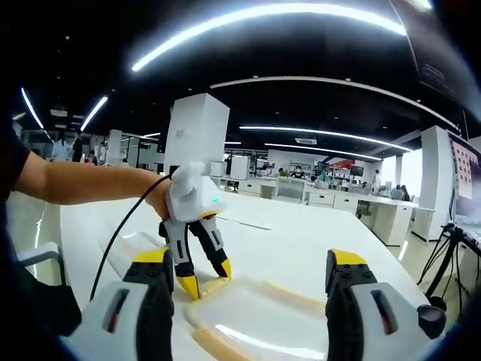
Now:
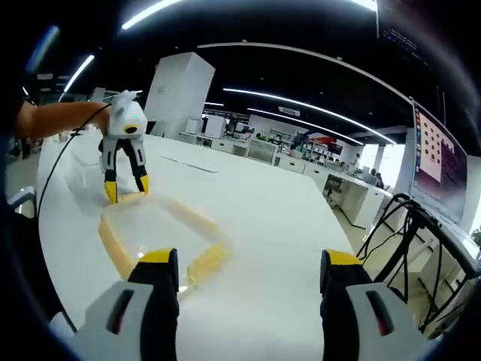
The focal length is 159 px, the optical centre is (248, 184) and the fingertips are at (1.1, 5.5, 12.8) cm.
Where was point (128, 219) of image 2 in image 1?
[226, 317]
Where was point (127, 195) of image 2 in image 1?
[209, 285]
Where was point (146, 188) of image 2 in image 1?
[229, 273]
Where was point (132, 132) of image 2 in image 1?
[210, 218]
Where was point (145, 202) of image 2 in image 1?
[231, 289]
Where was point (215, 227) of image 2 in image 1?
[320, 304]
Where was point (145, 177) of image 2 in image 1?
[226, 261]
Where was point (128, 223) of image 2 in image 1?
[230, 322]
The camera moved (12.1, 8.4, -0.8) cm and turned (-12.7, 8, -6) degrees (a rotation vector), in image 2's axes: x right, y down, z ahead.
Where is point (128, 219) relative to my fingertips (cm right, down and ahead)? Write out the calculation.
In image 1: (226, 317)
Lens distortion: too large to triangulate
Depth ≈ 19.7 cm
Right of the camera ≈ -19.4 cm
Down from the camera ≈ 5.8 cm
From the fingertips = (right, down, depth) - fingertips = (-19.4, 5.8, 19.7) - (1.1, 5.5, 12.8) = (-20.5, 0.3, 6.9) cm
Between the fingers? no
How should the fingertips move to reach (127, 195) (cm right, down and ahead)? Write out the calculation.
In image 1: (209, 285)
Lens distortion: too large to triangulate
Depth ≈ 23.3 cm
Right of the camera ≈ -22.7 cm
Down from the camera ≈ 2.2 cm
From the fingertips = (right, down, depth) - fingertips = (-22.7, 2.2, 23.3) - (1.1, 5.5, 12.8) = (-23.8, -3.3, 10.5) cm
Between the fingers? no
